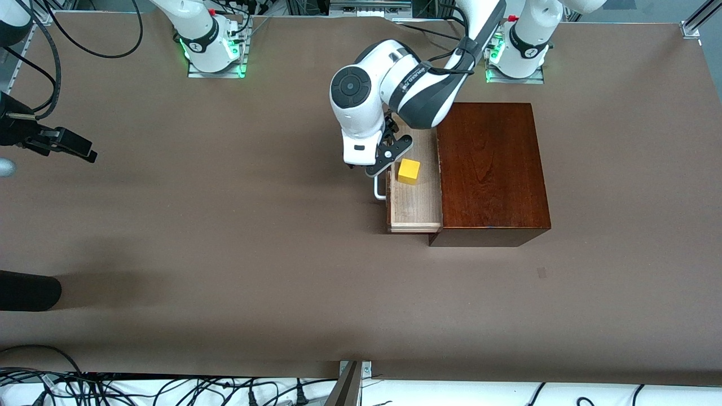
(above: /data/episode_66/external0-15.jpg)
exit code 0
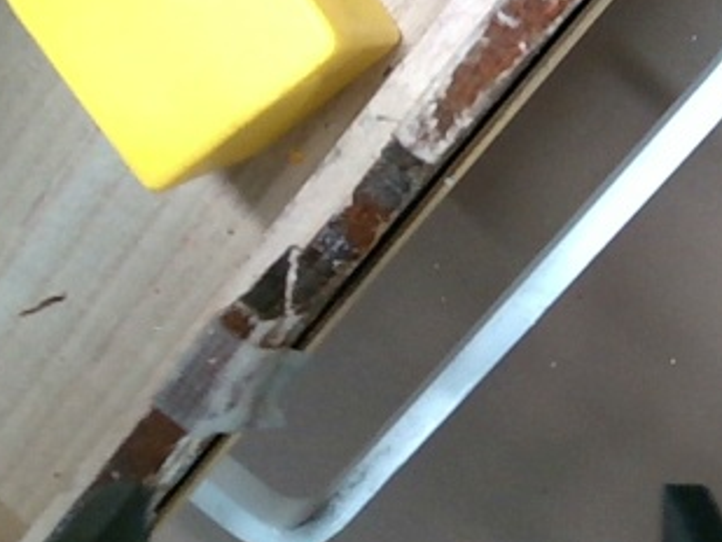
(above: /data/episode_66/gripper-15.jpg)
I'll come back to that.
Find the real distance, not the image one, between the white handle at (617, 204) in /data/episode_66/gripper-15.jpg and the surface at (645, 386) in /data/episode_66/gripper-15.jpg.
Around 163 mm, point to point.
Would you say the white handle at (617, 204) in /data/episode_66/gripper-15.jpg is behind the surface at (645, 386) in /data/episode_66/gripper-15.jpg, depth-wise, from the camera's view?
nope
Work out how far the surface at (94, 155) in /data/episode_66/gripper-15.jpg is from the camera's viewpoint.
237 mm from the camera.
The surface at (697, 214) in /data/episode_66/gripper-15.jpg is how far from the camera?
Estimated at 307 mm.
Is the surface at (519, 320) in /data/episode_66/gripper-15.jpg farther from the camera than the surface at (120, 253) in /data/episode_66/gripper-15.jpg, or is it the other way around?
The surface at (120, 253) in /data/episode_66/gripper-15.jpg is deeper.
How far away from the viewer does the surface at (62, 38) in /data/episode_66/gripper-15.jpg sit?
Close to 177 mm.
